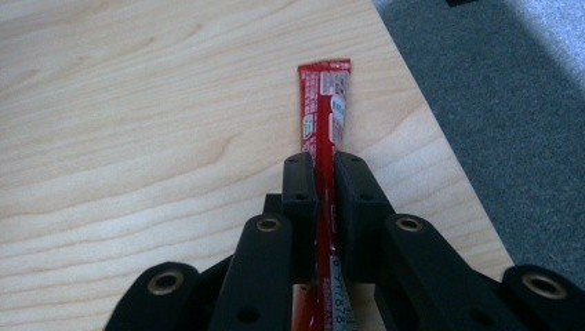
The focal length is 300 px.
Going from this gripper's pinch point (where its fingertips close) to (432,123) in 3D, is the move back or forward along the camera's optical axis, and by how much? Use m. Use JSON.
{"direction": "forward", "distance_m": 0.021}

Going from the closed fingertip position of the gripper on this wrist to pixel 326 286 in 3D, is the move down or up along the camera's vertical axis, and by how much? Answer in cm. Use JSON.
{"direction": "down", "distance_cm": 2.6}

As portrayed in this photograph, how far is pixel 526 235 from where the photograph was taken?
689 mm

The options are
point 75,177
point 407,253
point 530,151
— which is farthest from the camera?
point 530,151

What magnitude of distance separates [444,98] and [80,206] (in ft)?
3.170

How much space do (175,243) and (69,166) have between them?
0.081 m

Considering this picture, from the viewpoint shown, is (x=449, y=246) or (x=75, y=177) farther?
(x=75, y=177)

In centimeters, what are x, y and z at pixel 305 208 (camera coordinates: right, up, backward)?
(0.3, -1.1, -7.7)

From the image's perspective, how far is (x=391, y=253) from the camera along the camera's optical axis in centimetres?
6.7

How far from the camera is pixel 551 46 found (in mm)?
925

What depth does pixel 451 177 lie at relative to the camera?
12.0 cm

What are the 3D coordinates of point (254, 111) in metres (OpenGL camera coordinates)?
(-0.019, 0.028, -0.154)

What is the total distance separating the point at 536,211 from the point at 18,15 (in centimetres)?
96.0

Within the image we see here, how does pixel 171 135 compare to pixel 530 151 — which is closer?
pixel 171 135

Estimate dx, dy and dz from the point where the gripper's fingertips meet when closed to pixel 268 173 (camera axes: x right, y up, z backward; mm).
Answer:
(-19, 3, -23)

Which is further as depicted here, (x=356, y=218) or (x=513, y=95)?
(x=513, y=95)

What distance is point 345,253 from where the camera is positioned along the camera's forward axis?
79 millimetres

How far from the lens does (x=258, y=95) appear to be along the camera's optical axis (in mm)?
158

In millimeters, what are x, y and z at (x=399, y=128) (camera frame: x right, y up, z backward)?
(48, 16, -135)

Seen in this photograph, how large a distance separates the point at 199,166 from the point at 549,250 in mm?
836

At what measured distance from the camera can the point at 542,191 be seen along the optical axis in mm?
728

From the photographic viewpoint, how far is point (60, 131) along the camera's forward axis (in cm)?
17.1

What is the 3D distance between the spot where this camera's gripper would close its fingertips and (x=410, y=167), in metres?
0.043

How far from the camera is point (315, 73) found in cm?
14.6

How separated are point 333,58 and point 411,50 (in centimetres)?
99.3

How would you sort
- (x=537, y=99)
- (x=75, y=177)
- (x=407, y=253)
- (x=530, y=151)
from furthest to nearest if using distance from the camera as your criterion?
(x=537, y=99) > (x=530, y=151) > (x=75, y=177) > (x=407, y=253)

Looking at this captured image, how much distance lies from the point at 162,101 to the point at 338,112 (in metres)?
0.102
